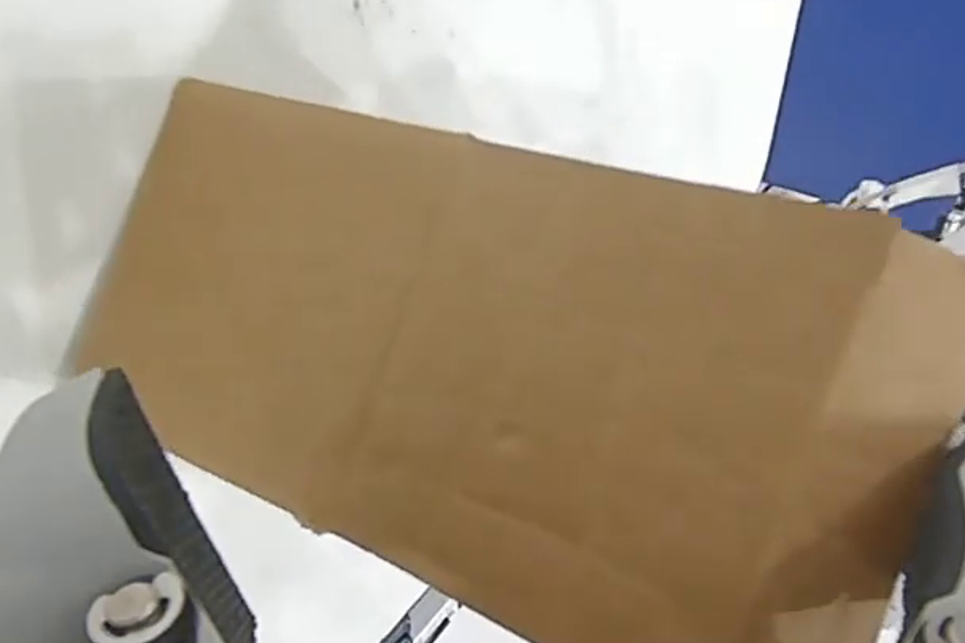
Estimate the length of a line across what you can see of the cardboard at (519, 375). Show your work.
Real size ≈ 7.5 cm
Opposite edges: (440, 587), (599, 167)
Size in pixels = √((599 - 440)² + (587 - 167)²) = 449 px
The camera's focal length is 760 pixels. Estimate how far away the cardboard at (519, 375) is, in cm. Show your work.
Distance from the camera = focal length · real size / size in pixels = 760 · 7.5 / 449 = 12.7 cm
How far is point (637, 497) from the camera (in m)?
0.117
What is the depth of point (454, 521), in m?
0.128
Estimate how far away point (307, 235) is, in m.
0.150
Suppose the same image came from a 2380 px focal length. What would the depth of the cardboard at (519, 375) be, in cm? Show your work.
Distance from the camera = focal length · real size / size in pixels = 2380 · 7.5 / 449 = 39.8 cm
